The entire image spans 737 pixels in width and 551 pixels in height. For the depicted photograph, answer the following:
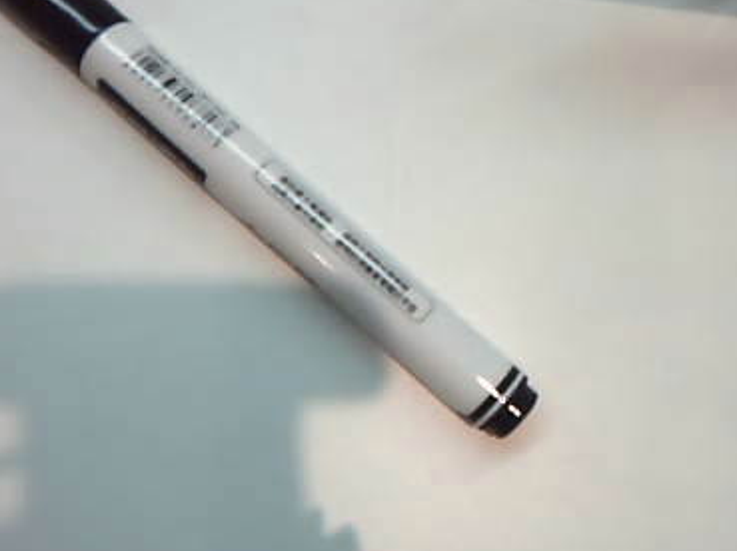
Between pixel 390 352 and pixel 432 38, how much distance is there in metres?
0.070

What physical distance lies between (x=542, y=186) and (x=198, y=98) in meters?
0.073

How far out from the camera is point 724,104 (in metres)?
0.201

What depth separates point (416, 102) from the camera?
0.200 meters

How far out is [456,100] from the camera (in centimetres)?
20.1

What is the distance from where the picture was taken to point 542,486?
0.189 m

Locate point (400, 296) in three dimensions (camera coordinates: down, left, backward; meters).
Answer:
(0.004, -0.006, -0.181)

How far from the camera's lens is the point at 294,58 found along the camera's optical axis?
20.1cm

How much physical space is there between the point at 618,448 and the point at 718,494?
0.081ft

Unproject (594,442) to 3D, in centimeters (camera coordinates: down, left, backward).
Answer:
(3.6, -4.9, -19.1)

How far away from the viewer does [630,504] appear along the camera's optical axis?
18.9 cm

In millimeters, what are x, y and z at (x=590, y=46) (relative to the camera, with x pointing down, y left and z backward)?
(-51, -49, -202)

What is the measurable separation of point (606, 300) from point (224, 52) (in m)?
0.097

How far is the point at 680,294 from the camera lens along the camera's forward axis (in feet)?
0.640

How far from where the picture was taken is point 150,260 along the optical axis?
0.196m

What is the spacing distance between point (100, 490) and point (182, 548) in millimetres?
20

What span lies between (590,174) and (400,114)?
0.143 ft

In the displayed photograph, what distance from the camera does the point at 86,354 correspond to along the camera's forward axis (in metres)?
0.193
